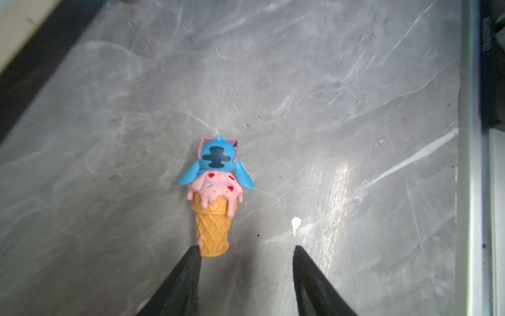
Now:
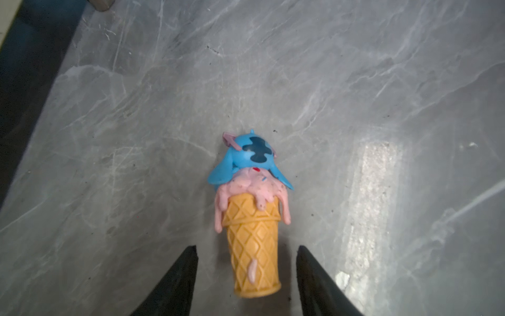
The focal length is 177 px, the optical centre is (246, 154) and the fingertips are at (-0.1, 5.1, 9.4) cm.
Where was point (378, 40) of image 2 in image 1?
[333, 69]
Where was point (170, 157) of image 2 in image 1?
[174, 125]
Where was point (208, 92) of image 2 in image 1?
[211, 81]
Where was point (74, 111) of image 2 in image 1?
[88, 77]
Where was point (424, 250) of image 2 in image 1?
[349, 204]
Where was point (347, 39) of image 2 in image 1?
[314, 64]
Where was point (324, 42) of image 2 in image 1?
[299, 63]
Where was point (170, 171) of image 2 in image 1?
[173, 135]
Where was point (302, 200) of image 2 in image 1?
[274, 166]
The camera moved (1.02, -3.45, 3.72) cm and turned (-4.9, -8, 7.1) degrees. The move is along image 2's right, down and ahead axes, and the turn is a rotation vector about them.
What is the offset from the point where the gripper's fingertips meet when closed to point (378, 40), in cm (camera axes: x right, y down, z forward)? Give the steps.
Match in image 1: (333, 69)
Lens distortion: small
Corrected for the turn = (333, 69) rotated by (4.9, 8, -7.1) degrees = (358, 28)
Shift in x = 358 - 378 = -20 px
Pixels from centre = 358 - 246 = 112 px
Depth = (focal length * move right - pixels from centre * move ahead) / shift = (177 * 1.02 - 112 * 3.72) / (-20) = (180.54 - 416.64) / (-20) = -236.1 / (-20) = 11.8 cm
Right of the camera ~ 8.9 cm
Down from the camera ~ -7.1 cm
From the fingertips = (right, down, depth) - fingertips = (8.9, -7.1, 11.8) - (-0.1, 5.1, 9.4) = (9.0, -12.2, 2.4) cm
Would the fingertips close on that exact spot? no
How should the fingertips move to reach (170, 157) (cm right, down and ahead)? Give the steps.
Match in image 1: (174, 125)
Lens distortion: small
Corrected for the turn = (174, 125) rotated by (4.9, 8, -7.1) degrees = (197, 118)
Shift in y = 118 - 157 = -39 px
Pixels from centre = 118 - 154 = -36 px
Depth = (focal length * move down - pixels from centre * move ahead) / shift = (177 * (-3.45) - (-36) * 3.72) / (-39) = (-610.65 - (-133.92)) / (-39) = -476.73 / (-39) = 12.2 cm
Right of the camera = (x - centre x) * depth / focal length = (170 - 246) * 12.2 / 177 = -5.2 cm
Down from the camera = (y - centre y) * depth / focal length = (157 - 154) * 12.2 / 177 = 0.2 cm
From the fingertips = (right, down, depth) - fingertips = (-5.2, 0.2, 12.2) - (-0.1, 5.1, 9.4) = (-5.1, -4.9, 2.8) cm
Would the fingertips close on that exact spot? no
